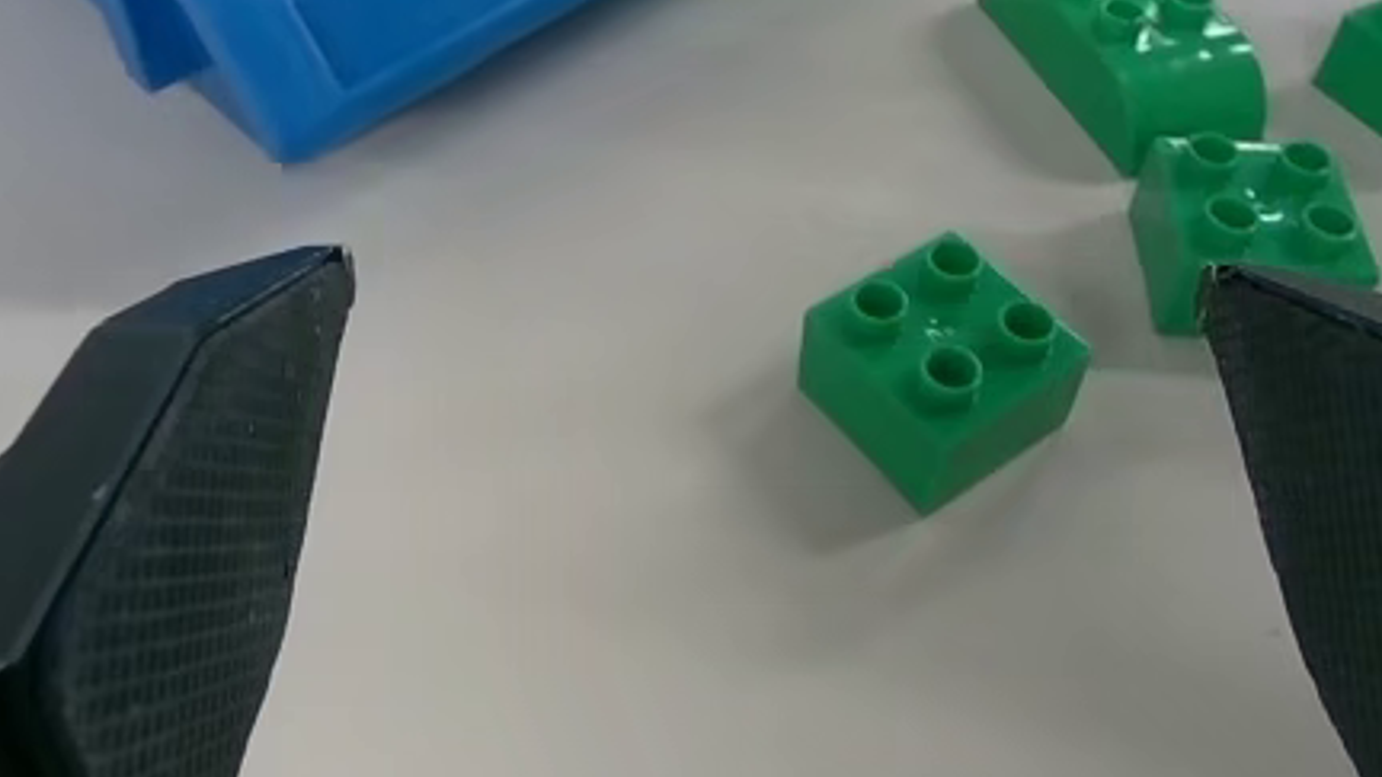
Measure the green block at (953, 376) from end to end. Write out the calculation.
Actual span ≈ 3.6 cm
Edge pixels: (863, 283), (1023, 448)
Apparent span = √((1023 - 863)² + (448 - 283)²) = 230 px
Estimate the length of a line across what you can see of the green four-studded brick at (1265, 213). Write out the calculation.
Actual span ≈ 3.6 cm
Edge pixels: (1137, 247), (1347, 192)
Apparent span = √((1347 - 1137)² + (247 - 192)²) = 217 px
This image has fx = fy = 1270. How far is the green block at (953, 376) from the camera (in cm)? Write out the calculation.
Distance from the camera = focal length · actual span / apparent span = 1270 · 3.6 / 230 = 19.9 cm
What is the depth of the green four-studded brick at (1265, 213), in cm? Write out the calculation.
Distance from the camera = focal length · actual span / apparent span = 1270 · 3.6 / 217 = 21.1 cm
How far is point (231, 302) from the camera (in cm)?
8.2
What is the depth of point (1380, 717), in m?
0.077
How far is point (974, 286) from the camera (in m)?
0.201
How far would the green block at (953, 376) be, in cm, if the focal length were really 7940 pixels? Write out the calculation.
Distance from the camera = focal length · actual span / apparent span = 7940 · 3.6 / 230 = 124.3 cm
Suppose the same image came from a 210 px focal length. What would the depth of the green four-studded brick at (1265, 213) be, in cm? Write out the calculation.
Distance from the camera = focal length · actual span / apparent span = 210 · 3.6 / 217 = 3.5 cm
